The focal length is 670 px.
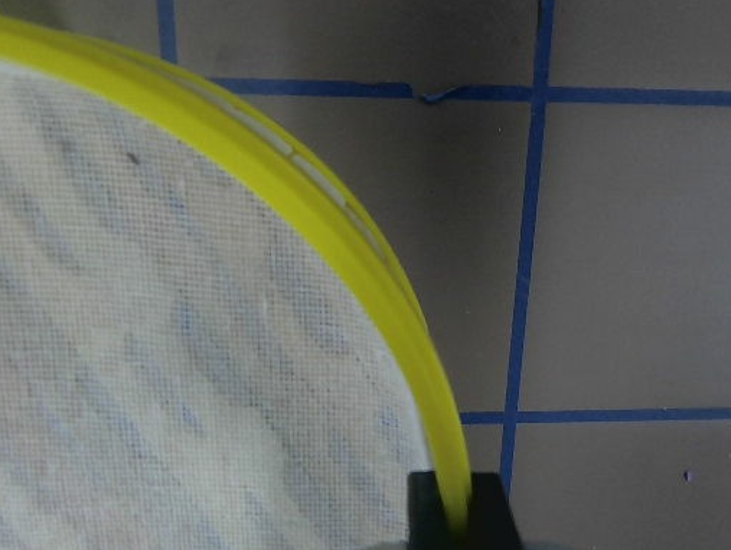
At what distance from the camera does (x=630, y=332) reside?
0.49m

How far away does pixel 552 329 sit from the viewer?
487 mm

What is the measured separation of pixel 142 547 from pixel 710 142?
1.389ft

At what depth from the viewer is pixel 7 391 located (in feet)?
0.73

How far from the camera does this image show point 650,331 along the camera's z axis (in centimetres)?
48.9

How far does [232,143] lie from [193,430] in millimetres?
117

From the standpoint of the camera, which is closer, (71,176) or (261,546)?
(71,176)

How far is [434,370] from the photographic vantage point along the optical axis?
0.15 m

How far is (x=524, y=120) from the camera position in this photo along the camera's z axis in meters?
0.44

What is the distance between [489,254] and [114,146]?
0.33 metres

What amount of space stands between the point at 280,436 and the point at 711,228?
1.267ft

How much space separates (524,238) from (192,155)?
0.33m

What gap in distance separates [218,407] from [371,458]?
5.2 centimetres

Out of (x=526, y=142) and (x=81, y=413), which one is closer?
(x=81, y=413)

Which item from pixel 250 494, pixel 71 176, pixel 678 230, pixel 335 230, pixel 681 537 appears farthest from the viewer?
pixel 681 537

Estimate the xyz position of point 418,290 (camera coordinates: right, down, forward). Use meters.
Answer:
(0.038, 0.011, 0.476)

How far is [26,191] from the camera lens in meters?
0.19

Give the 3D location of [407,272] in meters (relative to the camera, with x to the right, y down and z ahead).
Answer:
(0.030, -0.002, 0.471)

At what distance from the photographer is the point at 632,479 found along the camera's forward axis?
0.53 meters

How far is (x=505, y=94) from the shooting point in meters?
0.44

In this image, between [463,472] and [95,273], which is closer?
[463,472]

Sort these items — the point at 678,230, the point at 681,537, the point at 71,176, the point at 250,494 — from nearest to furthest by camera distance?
the point at 71,176 → the point at 250,494 → the point at 678,230 → the point at 681,537

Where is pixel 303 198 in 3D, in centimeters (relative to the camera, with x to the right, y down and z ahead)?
(-1.3, -1.6, 13.7)
